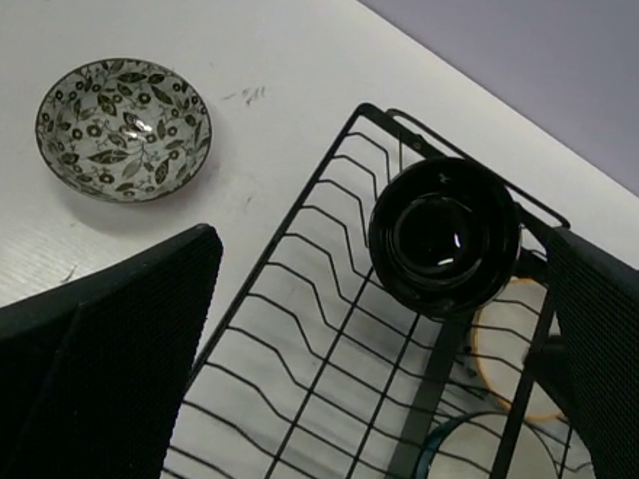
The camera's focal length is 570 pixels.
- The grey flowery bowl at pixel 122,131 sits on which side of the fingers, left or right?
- left
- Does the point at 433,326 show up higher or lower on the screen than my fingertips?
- The point at 433,326 is lower in the shot.
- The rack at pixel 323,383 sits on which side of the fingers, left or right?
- left
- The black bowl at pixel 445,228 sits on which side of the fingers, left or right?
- right
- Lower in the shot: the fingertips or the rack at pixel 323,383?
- In the shot, the rack at pixel 323,383 appears lower than the fingertips.
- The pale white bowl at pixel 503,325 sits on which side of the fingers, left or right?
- right
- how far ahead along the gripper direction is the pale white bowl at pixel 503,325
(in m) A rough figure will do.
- 0.12 meters from the fingertips.
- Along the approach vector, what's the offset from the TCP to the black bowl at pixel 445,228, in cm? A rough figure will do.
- About 16 centimeters.
